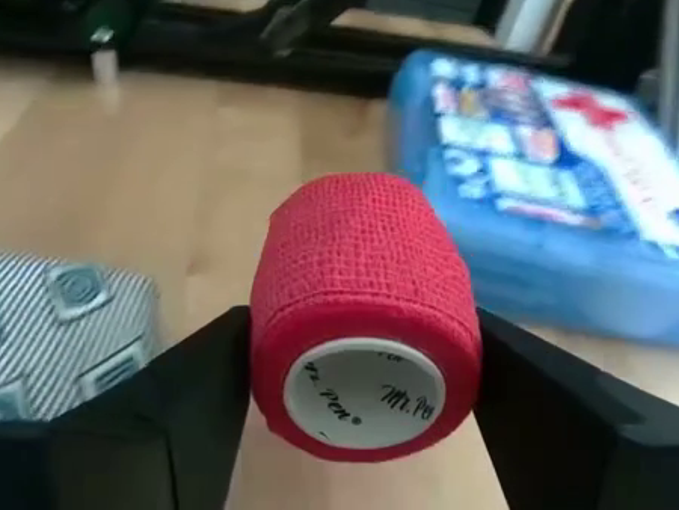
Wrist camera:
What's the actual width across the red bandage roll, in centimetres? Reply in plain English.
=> Just about 4.1 cm.
